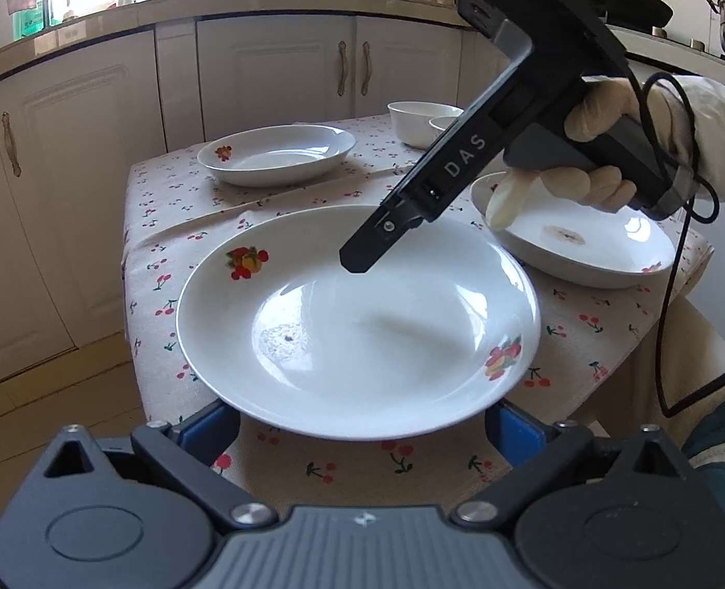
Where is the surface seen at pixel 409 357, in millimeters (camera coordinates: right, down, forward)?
(22, 29, 177)

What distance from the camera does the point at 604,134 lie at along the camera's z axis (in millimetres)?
157

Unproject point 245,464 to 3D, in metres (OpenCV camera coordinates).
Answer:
(-0.048, 0.069, 0.141)

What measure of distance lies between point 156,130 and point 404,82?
2.123 feet

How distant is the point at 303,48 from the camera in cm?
74.8

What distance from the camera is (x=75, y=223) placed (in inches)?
25.55

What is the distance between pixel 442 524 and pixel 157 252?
295 millimetres

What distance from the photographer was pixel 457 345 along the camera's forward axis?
180 millimetres

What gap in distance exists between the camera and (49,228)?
0.613m

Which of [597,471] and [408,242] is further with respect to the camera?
[408,242]

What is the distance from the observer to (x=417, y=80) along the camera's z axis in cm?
95.1

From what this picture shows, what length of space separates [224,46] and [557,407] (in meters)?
0.846

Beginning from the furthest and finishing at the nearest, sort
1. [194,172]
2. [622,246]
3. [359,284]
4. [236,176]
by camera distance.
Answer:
[194,172]
[236,176]
[622,246]
[359,284]

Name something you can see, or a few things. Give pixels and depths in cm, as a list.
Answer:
- cherry-print cloth (266, 205): 33.9 cm
- big plate (359, 319): 20.1 cm

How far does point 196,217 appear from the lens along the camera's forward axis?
32.9 cm

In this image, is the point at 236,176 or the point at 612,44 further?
the point at 236,176

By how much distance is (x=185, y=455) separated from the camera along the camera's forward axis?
3.03 inches

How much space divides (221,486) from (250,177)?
32.3 cm
